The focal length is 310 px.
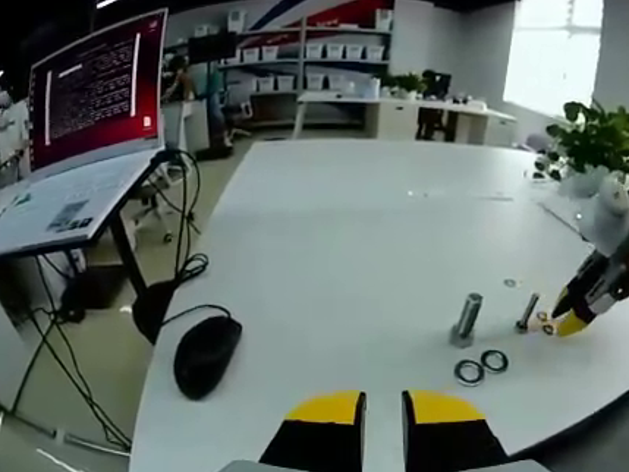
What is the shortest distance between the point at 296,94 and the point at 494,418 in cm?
559.6

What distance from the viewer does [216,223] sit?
0.619m

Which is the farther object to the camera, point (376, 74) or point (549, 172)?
point (376, 74)

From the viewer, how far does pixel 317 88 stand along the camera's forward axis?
517.6 centimetres

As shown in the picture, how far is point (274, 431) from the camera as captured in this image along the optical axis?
0.827 feet

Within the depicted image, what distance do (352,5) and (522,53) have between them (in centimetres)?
323.1

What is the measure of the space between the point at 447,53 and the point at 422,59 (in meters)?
0.540

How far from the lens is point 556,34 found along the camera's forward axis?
227.5 centimetres

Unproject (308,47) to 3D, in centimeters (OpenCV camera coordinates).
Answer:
(-26.8, -337.5, 486.8)

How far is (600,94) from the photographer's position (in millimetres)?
1778

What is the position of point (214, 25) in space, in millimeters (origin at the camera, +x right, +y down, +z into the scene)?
(-2157, -4016, 4793)

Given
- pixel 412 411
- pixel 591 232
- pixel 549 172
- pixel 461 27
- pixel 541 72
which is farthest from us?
pixel 461 27

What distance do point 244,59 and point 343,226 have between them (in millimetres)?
5635

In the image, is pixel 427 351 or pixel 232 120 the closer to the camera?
pixel 427 351

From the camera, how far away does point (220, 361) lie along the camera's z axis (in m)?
0.306

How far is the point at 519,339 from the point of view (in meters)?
0.313

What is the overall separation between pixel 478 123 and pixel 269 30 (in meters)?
4.084

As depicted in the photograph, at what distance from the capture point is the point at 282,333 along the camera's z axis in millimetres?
362

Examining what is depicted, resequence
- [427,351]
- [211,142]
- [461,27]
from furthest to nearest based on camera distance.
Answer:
[461,27] → [211,142] → [427,351]

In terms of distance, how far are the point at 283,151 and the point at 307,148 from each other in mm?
86

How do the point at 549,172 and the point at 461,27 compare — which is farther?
the point at 461,27

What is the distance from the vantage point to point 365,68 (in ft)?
16.399

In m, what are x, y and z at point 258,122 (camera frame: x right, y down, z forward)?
(-1.044, -1.985, 5.185)
